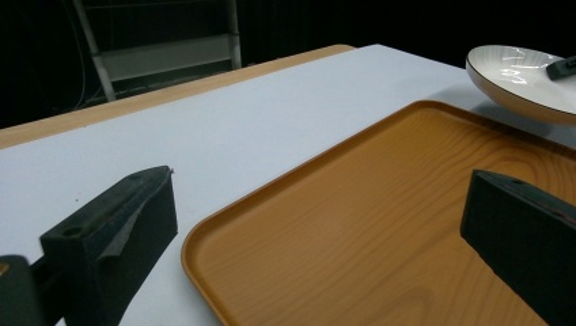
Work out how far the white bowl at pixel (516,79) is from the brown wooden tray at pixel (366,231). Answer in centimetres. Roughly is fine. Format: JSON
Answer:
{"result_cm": 35}
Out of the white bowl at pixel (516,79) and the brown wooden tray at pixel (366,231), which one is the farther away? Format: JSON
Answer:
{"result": "white bowl"}
